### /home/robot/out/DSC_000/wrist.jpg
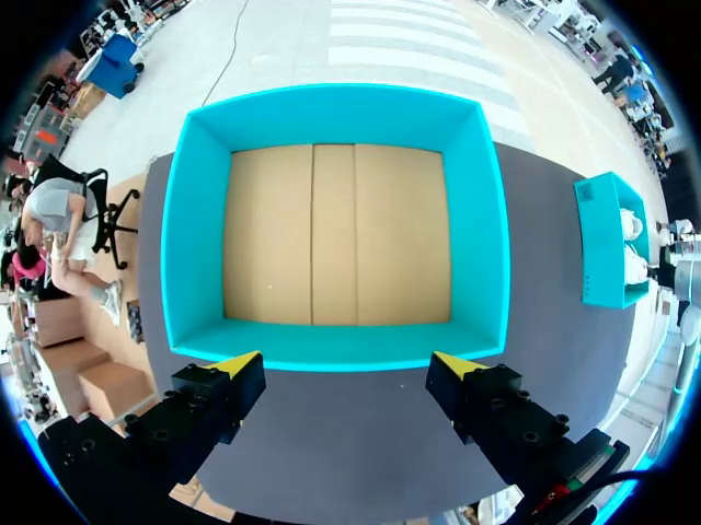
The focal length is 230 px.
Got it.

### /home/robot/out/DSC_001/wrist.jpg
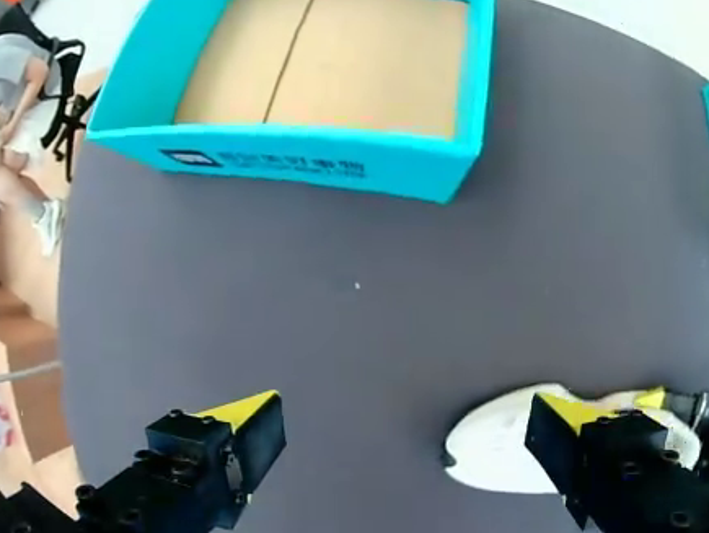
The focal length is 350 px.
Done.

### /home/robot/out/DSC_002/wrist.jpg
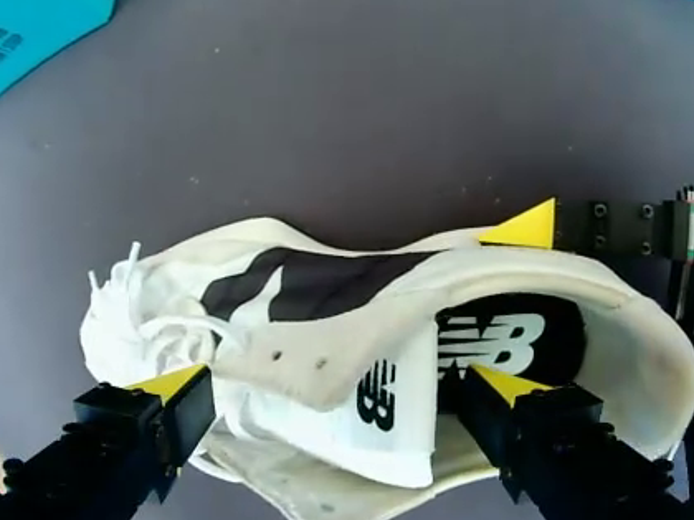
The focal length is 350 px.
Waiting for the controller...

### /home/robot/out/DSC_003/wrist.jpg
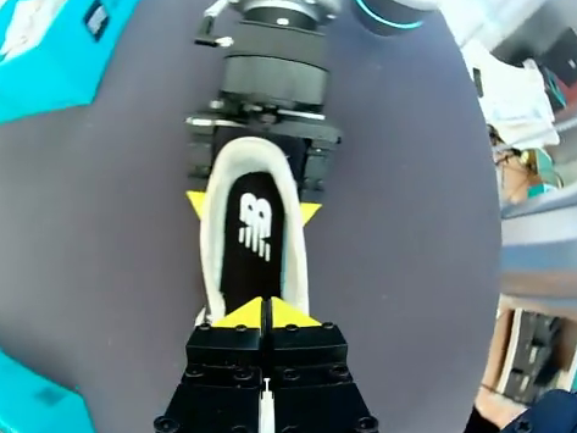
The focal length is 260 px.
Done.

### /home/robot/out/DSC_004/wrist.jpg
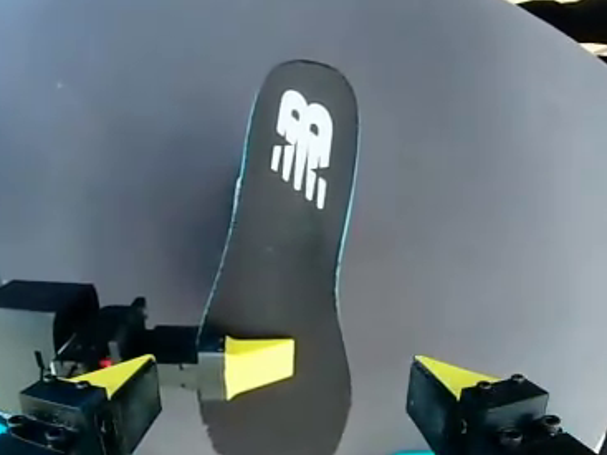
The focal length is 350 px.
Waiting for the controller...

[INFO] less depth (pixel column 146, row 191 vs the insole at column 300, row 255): insole at column 300, row 255
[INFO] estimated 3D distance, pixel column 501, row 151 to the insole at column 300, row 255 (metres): 0.33
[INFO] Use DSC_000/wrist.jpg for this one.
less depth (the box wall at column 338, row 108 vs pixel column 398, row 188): box wall at column 338, row 108
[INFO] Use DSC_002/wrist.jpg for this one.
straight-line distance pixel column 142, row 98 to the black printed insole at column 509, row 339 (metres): 0.26
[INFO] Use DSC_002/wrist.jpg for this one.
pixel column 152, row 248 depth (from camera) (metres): 0.20
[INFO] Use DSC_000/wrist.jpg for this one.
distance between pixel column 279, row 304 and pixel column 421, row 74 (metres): 0.60
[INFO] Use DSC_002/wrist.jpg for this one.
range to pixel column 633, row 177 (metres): 0.15
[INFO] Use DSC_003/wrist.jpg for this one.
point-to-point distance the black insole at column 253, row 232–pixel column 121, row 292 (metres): 0.17
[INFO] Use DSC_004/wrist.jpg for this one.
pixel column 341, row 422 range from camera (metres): 0.18
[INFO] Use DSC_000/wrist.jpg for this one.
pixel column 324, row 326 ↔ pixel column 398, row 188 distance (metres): 0.23
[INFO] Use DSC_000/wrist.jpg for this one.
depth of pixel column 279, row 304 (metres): 0.33
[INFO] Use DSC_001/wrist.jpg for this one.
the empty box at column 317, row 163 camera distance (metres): 0.28
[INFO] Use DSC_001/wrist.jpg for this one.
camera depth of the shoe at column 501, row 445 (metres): 0.26
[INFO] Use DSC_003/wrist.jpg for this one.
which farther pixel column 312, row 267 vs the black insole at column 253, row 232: pixel column 312, row 267
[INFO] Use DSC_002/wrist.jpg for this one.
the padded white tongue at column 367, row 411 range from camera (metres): 0.09
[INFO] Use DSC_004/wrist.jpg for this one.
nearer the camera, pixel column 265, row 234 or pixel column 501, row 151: pixel column 265, row 234
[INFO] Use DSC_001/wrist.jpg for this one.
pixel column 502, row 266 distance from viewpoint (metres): 0.33
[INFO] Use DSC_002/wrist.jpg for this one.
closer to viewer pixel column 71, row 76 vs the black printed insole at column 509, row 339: black printed insole at column 509, row 339
